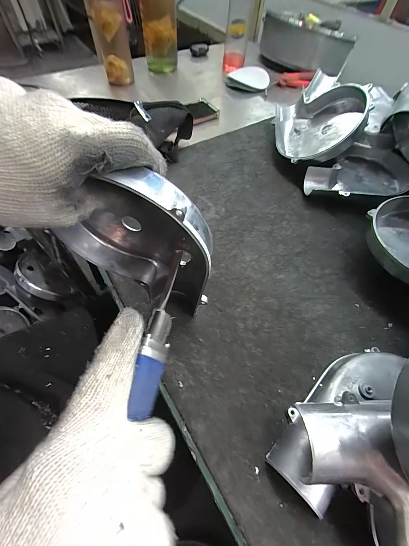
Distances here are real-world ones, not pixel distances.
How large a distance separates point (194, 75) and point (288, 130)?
384 mm

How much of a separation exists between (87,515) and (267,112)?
0.73 metres

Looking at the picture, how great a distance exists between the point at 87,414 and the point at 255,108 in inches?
28.33

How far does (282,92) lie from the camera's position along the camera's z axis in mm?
668

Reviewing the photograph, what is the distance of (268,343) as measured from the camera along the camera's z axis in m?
0.30

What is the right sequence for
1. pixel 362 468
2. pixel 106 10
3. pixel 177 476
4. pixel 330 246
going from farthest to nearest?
1. pixel 177 476
2. pixel 106 10
3. pixel 330 246
4. pixel 362 468

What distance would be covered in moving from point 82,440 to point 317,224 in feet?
1.36

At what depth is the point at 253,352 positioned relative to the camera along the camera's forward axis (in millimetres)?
291

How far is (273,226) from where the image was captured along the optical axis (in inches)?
15.69

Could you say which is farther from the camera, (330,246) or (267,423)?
(330,246)

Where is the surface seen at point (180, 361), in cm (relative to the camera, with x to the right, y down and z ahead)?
(-2.8, 10.4, 28.2)

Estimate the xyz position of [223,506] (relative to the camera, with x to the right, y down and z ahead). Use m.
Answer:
(0.018, 0.217, 0.221)

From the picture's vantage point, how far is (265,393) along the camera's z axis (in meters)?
0.27

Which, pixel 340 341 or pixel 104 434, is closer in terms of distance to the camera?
pixel 104 434

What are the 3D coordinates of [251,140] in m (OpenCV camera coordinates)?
(0.103, -0.291, 0.528)

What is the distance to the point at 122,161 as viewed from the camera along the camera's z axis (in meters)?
0.14

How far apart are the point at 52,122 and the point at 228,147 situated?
44.8 centimetres

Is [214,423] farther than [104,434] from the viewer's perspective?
Yes

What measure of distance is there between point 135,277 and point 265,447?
22.1 cm

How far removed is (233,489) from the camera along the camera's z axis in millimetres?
224

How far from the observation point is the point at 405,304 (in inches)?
12.53

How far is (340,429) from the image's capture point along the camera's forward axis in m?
0.21

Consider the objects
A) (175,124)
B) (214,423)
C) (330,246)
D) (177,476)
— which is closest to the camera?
(214,423)
